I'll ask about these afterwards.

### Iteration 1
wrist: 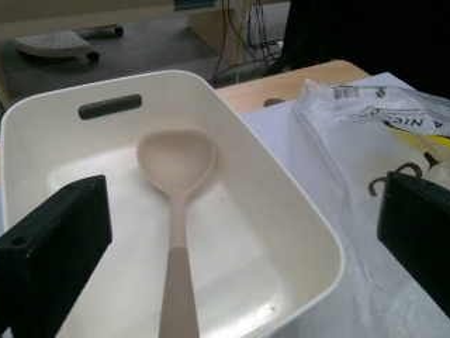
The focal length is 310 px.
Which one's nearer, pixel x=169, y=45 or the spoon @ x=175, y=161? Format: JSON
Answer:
{"estimate": "spoon @ x=175, y=161"}
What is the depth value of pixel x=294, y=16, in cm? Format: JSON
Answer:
{"estimate_cm": 144.3}

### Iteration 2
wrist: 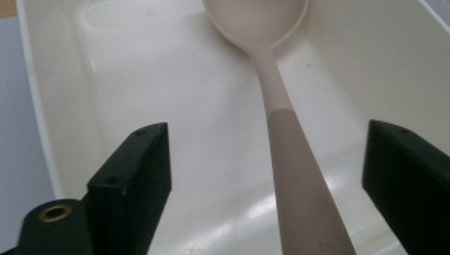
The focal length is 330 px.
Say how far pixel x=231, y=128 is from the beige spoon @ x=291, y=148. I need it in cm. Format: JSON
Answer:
{"estimate_cm": 10.5}
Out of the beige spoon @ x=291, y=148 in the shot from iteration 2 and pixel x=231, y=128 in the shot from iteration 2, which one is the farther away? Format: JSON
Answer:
{"estimate": "pixel x=231, y=128 in the shot from iteration 2"}
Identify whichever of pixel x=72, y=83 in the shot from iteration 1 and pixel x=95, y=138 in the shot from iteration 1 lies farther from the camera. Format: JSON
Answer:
{"estimate": "pixel x=72, y=83 in the shot from iteration 1"}
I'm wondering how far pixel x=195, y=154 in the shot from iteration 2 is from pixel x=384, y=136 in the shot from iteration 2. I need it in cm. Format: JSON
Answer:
{"estimate_cm": 14.7}
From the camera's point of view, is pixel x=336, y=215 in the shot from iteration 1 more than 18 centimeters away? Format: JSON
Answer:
{"estimate": true}
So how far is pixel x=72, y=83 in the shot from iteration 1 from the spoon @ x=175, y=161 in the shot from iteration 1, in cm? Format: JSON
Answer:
{"estimate_cm": 139.8}
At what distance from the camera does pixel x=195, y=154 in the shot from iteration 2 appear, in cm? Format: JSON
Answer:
{"estimate_cm": 22.2}
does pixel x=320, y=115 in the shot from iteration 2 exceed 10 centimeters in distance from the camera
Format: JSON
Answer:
{"estimate": true}
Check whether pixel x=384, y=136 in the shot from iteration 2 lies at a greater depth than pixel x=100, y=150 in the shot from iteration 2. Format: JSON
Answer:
{"estimate": false}
